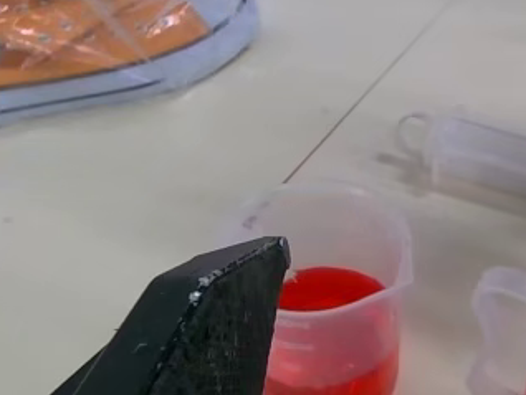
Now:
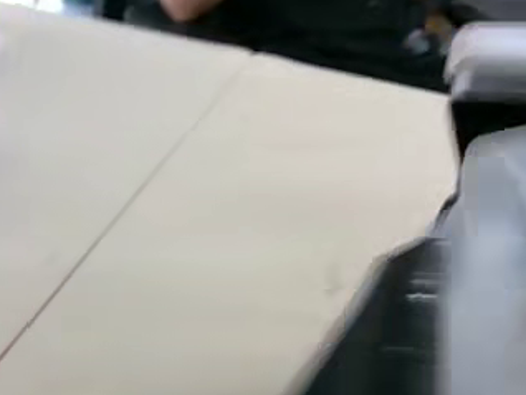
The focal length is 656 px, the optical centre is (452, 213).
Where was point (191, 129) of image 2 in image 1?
[435, 19]
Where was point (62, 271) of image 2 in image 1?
[332, 119]
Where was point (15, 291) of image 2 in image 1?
[300, 130]
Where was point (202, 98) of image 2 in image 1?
out of view
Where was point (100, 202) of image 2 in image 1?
[361, 71]
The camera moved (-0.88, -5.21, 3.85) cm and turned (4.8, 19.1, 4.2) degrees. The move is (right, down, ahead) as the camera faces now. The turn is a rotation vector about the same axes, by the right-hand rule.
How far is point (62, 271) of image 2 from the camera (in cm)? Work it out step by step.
Same point in image 1: (332, 119)
Lens distortion: too large to triangulate
Depth ≈ 37.6 cm
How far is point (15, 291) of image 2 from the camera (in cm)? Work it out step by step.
Same point in image 1: (300, 130)
Lens distortion: too large to triangulate
Depth ≈ 35.7 cm
